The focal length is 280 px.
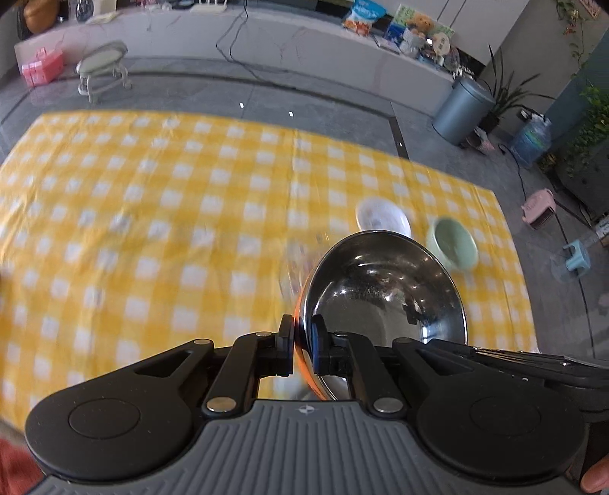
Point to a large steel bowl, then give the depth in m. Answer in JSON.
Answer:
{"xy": [385, 289], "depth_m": 0.199}

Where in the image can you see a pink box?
[42, 68]

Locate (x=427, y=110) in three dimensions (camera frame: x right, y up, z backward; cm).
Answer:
(77.5, 91.4, -151.8)

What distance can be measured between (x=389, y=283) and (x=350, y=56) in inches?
61.36

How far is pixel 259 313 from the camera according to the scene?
0.332 m

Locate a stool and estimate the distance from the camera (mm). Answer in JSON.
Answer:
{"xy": [103, 68], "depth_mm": 862}

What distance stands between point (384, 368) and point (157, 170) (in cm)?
43.2

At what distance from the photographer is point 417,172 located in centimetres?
54.4

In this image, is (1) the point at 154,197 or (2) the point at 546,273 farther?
(2) the point at 546,273

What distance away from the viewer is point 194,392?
0.071 metres

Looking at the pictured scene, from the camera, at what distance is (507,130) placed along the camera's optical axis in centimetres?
176.1

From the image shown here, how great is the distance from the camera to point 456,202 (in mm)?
538

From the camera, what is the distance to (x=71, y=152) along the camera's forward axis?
358mm

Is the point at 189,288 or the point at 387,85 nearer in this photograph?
the point at 189,288

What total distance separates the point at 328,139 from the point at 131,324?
458 mm

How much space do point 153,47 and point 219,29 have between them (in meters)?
0.424

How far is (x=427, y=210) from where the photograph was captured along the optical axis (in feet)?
1.630

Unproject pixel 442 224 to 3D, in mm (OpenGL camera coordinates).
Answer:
(223, 49, -426)

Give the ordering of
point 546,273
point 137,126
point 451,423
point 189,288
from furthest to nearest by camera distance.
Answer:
point 546,273, point 137,126, point 189,288, point 451,423

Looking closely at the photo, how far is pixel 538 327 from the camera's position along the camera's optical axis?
100.3cm

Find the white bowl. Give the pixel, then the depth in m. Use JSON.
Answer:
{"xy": [383, 217], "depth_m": 0.448}

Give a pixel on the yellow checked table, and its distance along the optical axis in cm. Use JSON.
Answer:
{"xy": [152, 213], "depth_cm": 35.3}

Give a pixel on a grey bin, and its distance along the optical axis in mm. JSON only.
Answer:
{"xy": [463, 110], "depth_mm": 1289}
